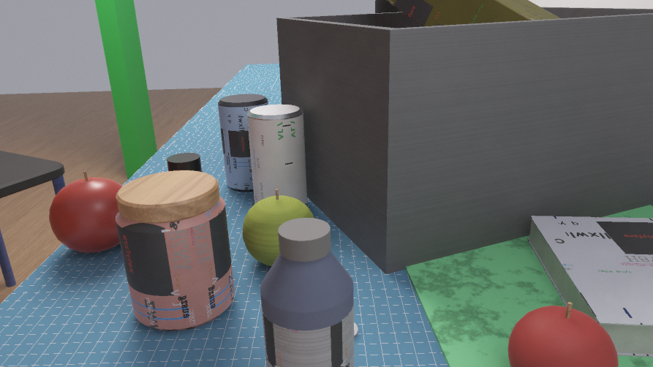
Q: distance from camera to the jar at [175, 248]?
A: I'd say 0.364 meters.
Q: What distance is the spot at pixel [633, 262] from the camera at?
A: 0.416 meters, roughly.
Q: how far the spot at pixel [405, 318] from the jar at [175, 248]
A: It's about 0.189 meters.
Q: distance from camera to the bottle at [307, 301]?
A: Looks like 0.273 meters.
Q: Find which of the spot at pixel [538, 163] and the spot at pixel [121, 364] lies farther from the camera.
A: the spot at pixel [538, 163]
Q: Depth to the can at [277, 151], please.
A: 0.568 meters or so.
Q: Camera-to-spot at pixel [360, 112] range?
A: 0.461 meters or so.
